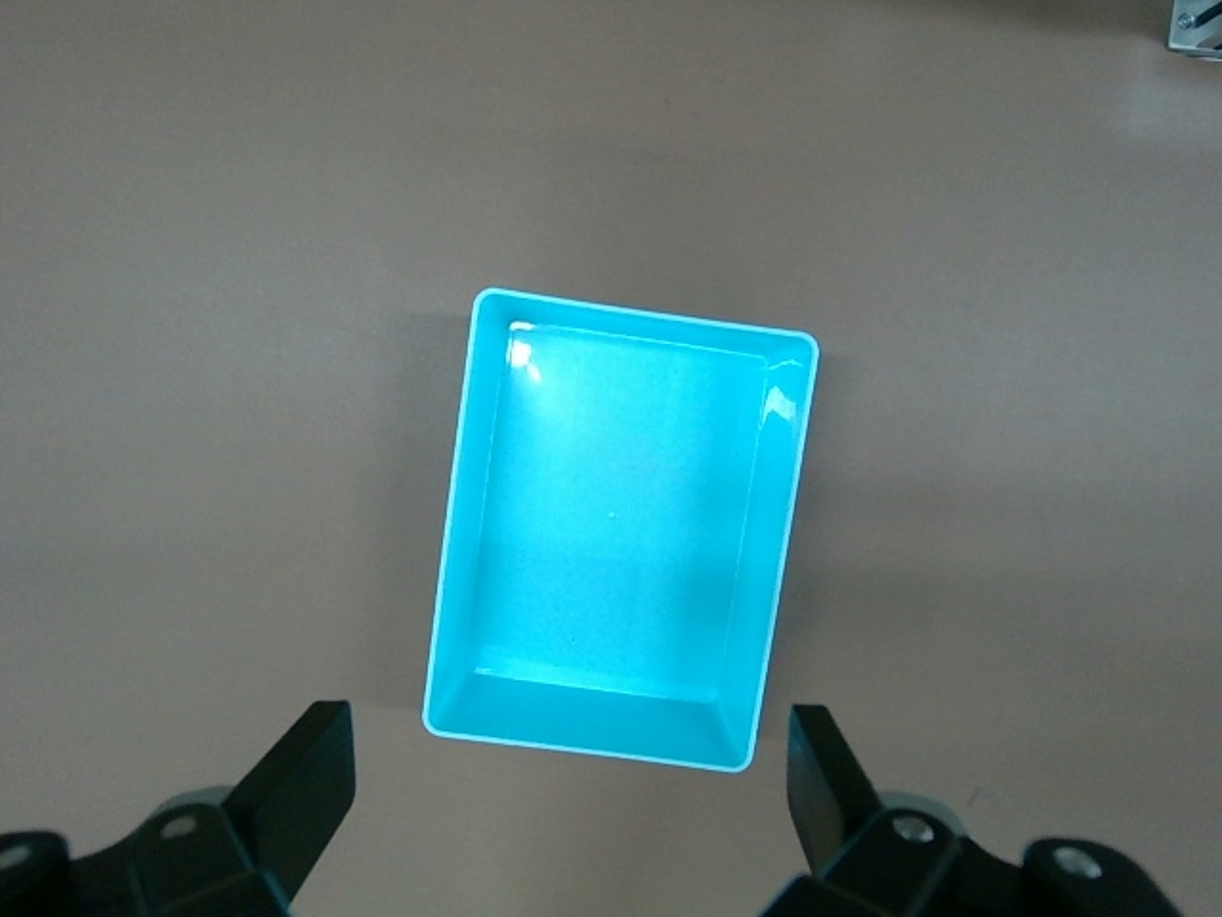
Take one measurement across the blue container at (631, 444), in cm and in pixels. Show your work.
Physical span ≈ 24.6 cm
Edges: (449, 509), (784, 556)
Span in the image = sqrt((784 - 449)^2 + (556 - 509)^2) = 338 px
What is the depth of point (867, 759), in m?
0.65
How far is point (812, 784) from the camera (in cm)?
13.1
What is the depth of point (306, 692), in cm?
62.9
